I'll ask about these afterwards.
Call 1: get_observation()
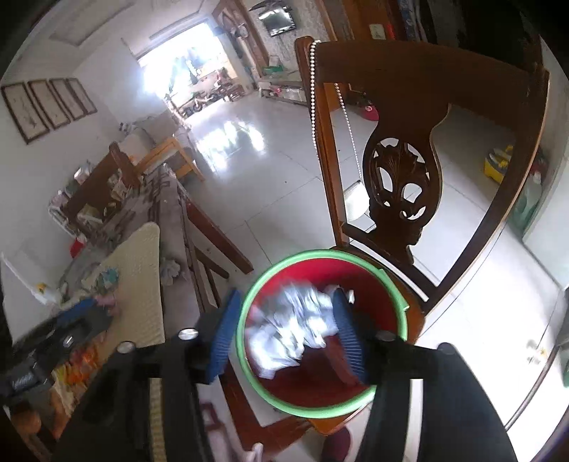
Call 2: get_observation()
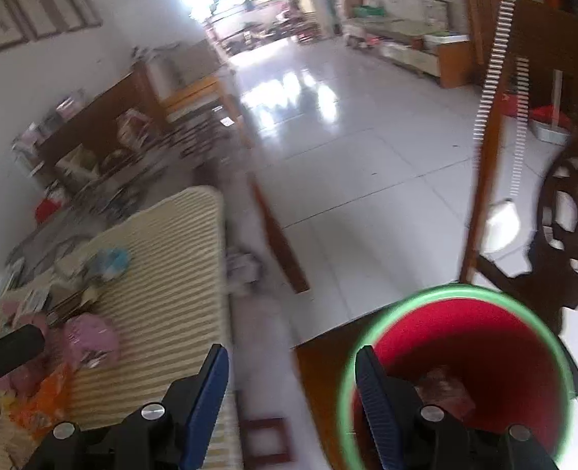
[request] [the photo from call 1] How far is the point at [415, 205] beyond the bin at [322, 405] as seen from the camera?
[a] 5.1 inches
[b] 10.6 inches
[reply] [a] 5.1 inches
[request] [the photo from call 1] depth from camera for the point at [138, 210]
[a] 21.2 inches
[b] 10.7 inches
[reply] [a] 21.2 inches
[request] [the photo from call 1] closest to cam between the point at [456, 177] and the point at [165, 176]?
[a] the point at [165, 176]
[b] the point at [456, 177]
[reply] [a] the point at [165, 176]
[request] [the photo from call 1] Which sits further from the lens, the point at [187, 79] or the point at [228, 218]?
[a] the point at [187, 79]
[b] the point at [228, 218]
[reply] [a] the point at [187, 79]
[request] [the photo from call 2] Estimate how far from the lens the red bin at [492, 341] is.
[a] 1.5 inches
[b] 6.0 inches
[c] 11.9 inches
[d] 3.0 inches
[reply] [c] 11.9 inches
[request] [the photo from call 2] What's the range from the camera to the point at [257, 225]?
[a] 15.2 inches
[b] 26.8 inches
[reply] [a] 15.2 inches
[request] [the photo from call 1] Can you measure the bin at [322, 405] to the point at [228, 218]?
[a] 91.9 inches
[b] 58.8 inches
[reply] [b] 58.8 inches
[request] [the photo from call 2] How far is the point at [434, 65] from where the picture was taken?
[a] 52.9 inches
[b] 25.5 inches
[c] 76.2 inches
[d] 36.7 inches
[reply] [c] 76.2 inches
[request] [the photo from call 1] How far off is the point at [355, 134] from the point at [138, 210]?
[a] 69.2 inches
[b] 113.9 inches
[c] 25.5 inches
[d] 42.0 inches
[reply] [a] 69.2 inches
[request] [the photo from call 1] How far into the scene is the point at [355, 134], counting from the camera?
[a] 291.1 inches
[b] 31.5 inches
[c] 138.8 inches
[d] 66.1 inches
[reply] [d] 66.1 inches
